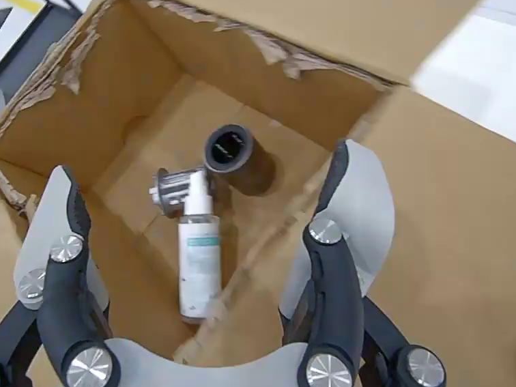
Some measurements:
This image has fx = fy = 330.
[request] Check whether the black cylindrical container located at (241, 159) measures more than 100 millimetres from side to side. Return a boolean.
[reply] False
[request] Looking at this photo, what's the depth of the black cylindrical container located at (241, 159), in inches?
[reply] Somewhere near 11.6 inches.
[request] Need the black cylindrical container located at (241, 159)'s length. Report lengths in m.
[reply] Approximately 0.079 metres.
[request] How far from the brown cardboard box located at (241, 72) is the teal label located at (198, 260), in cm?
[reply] Somewhere around 17.9 centimetres.
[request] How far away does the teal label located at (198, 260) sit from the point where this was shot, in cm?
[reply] I'd estimate 30.3 centimetres.
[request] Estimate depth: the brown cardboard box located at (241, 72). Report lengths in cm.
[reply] Somewhere near 31.1 centimetres.
